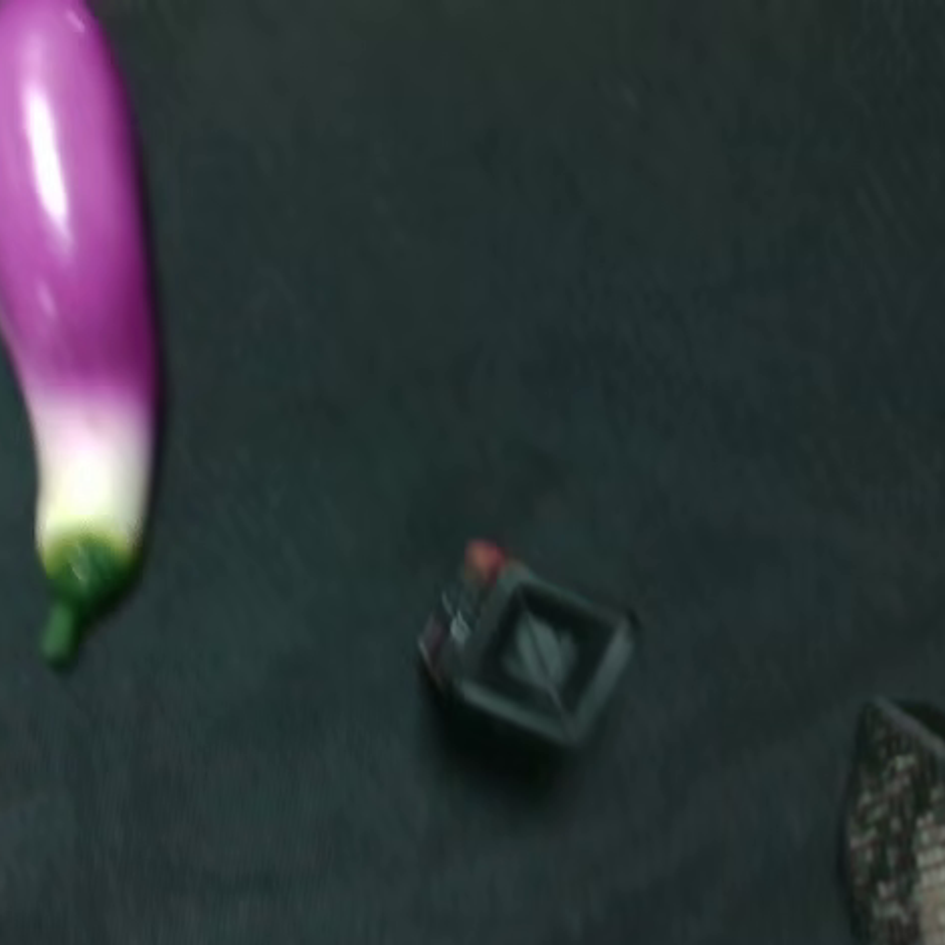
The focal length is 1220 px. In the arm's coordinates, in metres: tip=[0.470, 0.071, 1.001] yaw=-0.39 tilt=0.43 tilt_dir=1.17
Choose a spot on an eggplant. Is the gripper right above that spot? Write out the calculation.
Eggplant: pixel (47, 159)
Going straight down, the gripper lands at: (317, 606)
Gap right in the image: about -0.075 m
Gap up in the image: about 0.125 m
Image right, in the arm's axes = (cos(yaw), sin(yaw)) = (cos(-0.39), sin(-0.39)) = (0.925, -0.380)
Image up, in the arm's axes = (-sin(yaw), cos(yaw)) = (0.380, 0.925)
Move = gap right * image right + gap up * image up = -0.075 * (0.925, -0.380) + 0.125 * (0.380, 0.925) = (-0.022, 0.144) m
Goal = tip + move = (0.470, 0.071) + (-0.022, 0.144) = (0.448, 0.215) m
Distance to move = sqrt((-0.022)^2 + 0.144^2) = 0.146 m
Lined up (within 0.02 m)? 0.146 >= 0.02, so no
